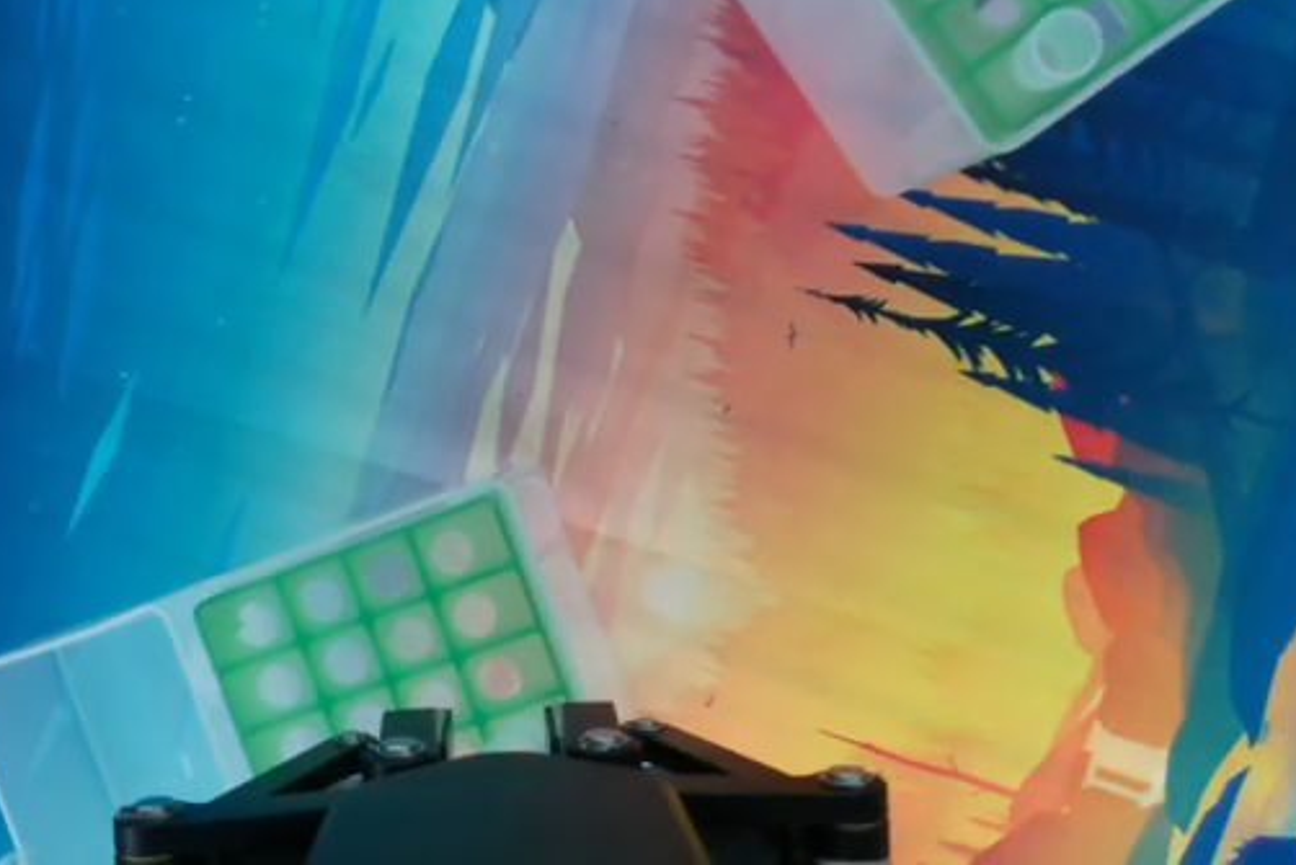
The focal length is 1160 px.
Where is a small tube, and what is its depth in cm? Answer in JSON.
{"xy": [1062, 47], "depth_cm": 26.0}
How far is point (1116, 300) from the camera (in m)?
0.406
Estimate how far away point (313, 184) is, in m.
0.426
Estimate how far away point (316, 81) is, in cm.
42.3
